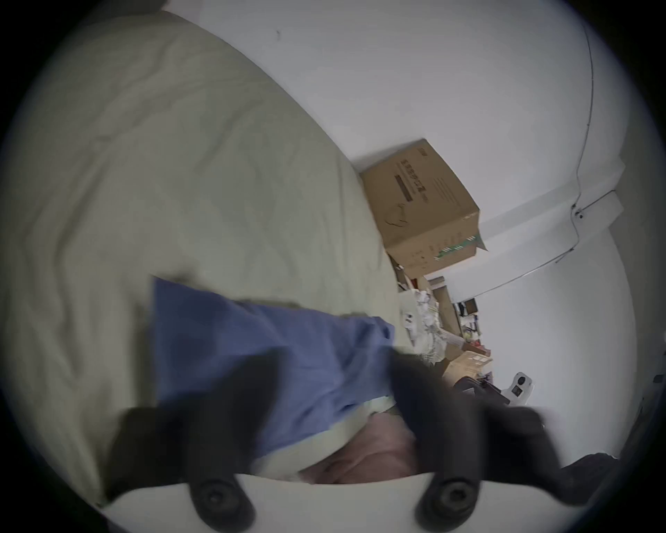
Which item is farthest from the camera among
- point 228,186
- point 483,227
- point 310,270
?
point 483,227

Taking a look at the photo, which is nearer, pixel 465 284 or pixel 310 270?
pixel 310 270

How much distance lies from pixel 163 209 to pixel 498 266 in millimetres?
3522

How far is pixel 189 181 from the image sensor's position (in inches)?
6.93

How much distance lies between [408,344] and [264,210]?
2.258 ft

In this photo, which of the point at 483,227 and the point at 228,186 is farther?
the point at 483,227

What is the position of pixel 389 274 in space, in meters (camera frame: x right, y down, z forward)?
(0.226, 0.028, 0.783)

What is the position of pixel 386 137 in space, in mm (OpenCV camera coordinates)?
(313, -758, 968)

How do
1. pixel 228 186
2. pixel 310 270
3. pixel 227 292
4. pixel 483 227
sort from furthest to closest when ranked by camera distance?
pixel 483 227 → pixel 310 270 → pixel 228 186 → pixel 227 292

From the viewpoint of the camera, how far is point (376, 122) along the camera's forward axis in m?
0.872

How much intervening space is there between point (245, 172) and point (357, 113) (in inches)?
35.20

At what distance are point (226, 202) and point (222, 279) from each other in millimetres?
103

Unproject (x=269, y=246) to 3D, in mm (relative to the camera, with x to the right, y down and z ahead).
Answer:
(-88, -29, 263)

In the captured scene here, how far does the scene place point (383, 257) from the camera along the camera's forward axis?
32.36 inches

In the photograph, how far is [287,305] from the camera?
0.823 feet

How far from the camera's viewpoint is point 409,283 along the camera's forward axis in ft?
3.824

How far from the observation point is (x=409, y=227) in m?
0.880

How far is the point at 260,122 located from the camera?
357mm

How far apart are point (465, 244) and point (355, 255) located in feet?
2.691

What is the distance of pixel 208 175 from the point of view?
0.669ft

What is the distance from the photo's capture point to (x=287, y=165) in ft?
1.283

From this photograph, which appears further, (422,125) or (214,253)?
(422,125)

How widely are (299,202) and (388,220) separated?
2.246ft
